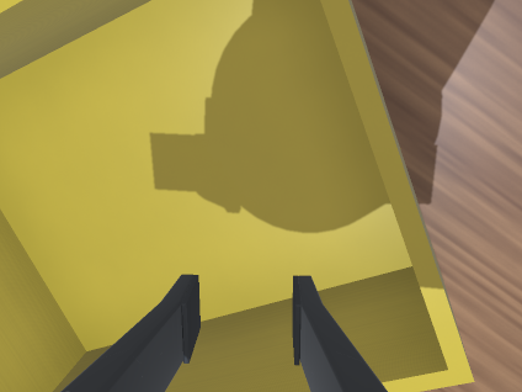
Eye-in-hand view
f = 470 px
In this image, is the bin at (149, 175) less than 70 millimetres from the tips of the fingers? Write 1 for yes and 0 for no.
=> 0
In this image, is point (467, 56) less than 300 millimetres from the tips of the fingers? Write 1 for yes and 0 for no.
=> 1
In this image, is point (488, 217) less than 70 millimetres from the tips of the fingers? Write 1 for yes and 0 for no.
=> 0
